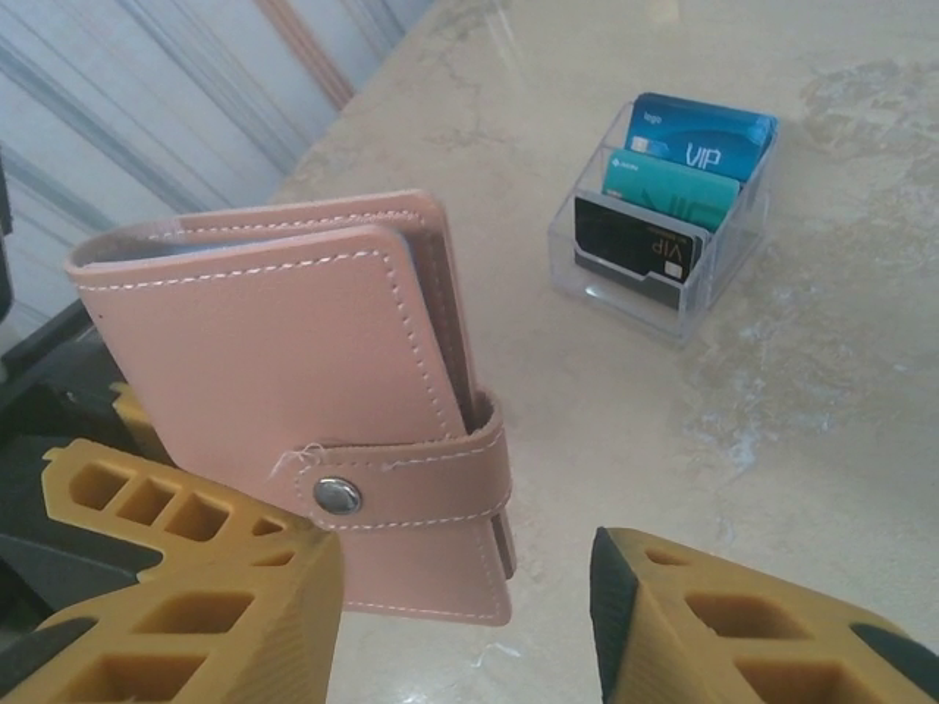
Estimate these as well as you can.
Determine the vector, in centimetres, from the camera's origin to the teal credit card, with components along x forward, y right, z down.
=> (33.5, 13.4, -8.8)
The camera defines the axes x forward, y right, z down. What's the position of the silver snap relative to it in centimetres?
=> (11.7, -2.6, 3.0)
